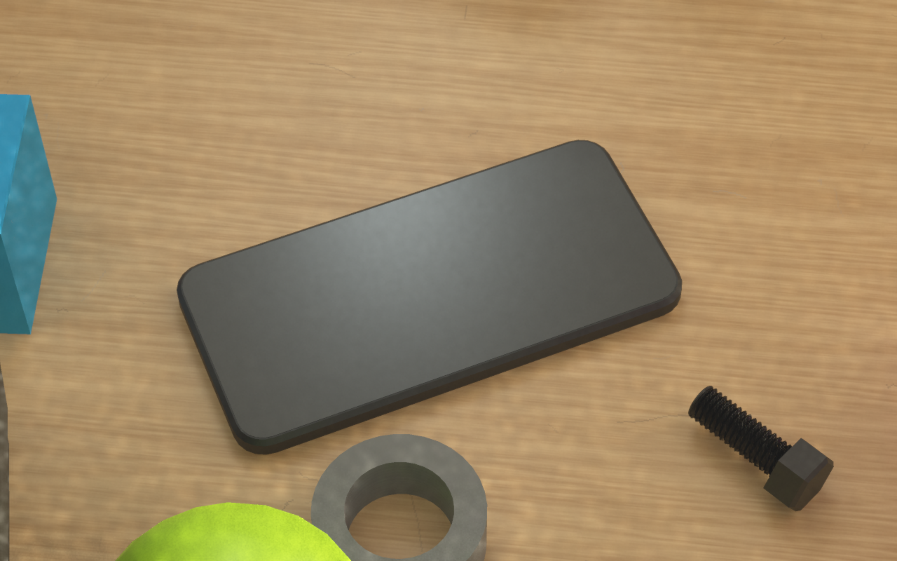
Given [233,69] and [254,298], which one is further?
[233,69]

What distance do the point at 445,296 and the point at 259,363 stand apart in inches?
2.47

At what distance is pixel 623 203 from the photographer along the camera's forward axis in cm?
68.5

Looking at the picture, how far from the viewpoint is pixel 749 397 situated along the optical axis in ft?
2.14

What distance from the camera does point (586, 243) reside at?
675mm

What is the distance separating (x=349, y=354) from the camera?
651mm

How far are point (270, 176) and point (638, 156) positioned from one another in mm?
124

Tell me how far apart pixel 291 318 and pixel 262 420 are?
3.8 cm

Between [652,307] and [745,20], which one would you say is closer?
[652,307]

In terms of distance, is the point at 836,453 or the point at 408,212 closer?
the point at 836,453

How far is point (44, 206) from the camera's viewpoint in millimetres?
678

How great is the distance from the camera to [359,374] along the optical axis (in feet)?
2.12

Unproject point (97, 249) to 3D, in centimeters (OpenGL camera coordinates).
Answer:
(-11.5, 1.0, -68.5)

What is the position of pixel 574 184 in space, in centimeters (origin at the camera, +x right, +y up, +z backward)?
(4.1, 3.2, -69.0)

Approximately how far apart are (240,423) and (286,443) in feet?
0.05

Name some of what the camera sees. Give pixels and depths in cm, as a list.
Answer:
- bolt [764, 449]: 62.5 cm

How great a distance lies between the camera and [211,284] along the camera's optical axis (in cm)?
66.7

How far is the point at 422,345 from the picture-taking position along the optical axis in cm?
65.3
